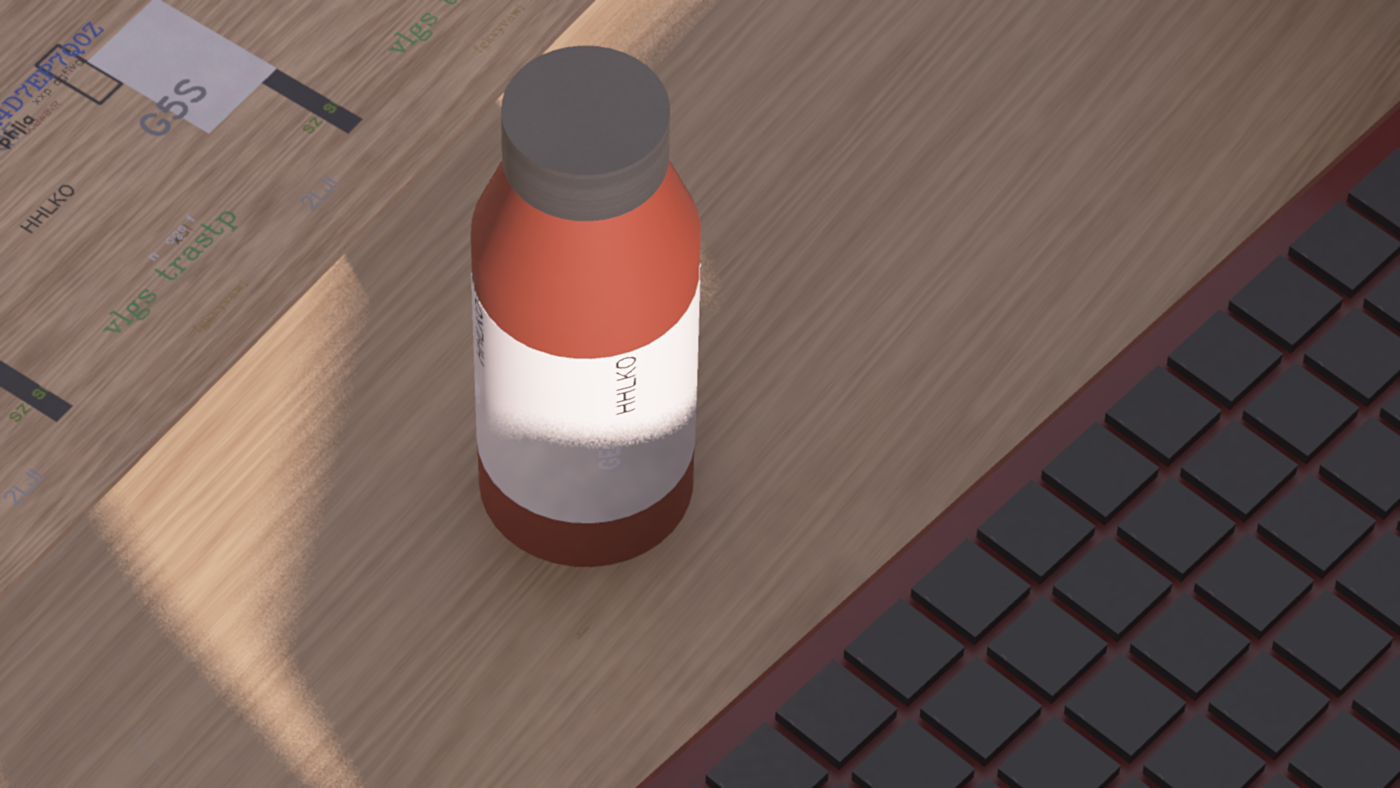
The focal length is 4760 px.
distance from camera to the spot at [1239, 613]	89.6 centimeters
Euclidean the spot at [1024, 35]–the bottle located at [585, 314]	18.2 centimeters
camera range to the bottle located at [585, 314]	85.7 centimeters
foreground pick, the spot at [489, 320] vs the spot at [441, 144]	the spot at [489, 320]
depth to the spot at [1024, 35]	100.3 centimeters
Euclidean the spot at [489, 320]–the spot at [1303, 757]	17.0 centimeters
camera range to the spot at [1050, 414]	92.9 centimeters
